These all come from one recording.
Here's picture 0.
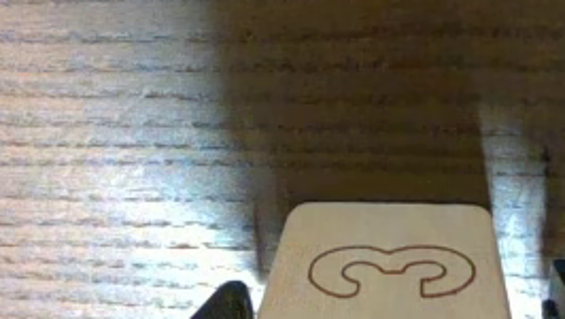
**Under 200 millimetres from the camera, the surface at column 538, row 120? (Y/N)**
Y

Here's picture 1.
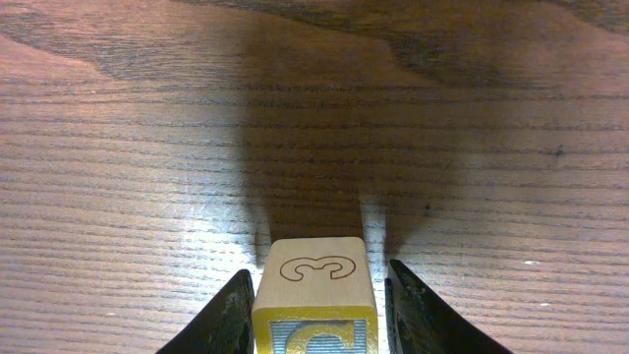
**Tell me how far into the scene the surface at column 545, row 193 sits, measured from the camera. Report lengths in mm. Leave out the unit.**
92

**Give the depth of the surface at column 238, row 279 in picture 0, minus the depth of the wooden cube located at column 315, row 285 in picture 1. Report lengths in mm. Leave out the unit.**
32

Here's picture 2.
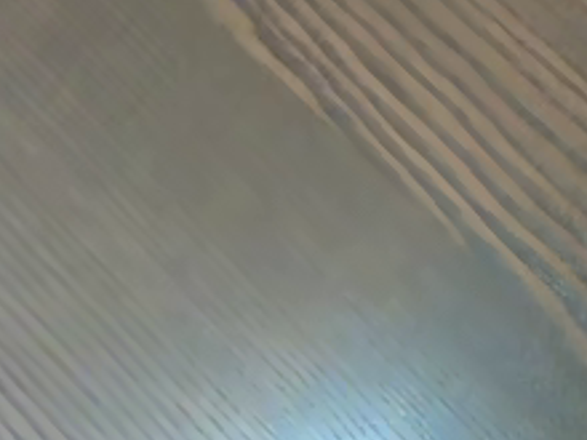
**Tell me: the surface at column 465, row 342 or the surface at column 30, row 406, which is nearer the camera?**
surface at column 465, row 342

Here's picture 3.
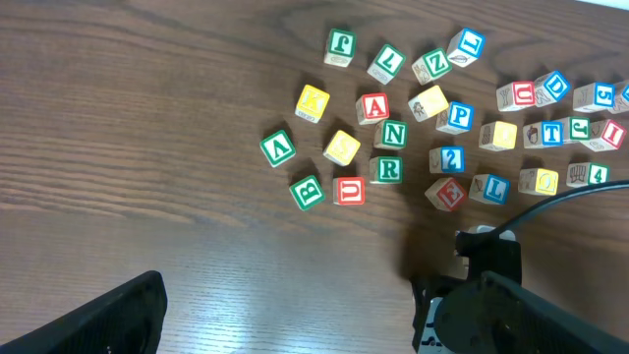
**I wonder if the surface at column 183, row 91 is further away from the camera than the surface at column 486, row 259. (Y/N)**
Y

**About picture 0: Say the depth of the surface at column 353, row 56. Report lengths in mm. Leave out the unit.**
91

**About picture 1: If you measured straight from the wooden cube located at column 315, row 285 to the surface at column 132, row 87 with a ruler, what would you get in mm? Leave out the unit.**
74

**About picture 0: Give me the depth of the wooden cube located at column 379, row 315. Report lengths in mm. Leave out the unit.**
80

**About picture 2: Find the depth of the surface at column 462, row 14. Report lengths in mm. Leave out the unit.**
344

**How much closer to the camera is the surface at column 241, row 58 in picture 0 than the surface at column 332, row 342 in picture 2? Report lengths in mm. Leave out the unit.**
251

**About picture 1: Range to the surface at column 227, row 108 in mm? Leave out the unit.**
90

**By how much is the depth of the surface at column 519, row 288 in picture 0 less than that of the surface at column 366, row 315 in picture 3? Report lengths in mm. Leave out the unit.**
286

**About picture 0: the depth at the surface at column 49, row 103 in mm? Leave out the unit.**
102

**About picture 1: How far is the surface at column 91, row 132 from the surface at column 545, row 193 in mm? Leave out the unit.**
135

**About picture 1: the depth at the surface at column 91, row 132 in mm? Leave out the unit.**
94

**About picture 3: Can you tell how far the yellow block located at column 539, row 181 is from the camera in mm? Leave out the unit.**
395

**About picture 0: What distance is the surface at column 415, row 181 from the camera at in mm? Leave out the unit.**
97

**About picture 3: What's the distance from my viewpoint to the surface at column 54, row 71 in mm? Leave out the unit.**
351

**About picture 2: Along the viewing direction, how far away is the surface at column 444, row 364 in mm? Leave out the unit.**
329

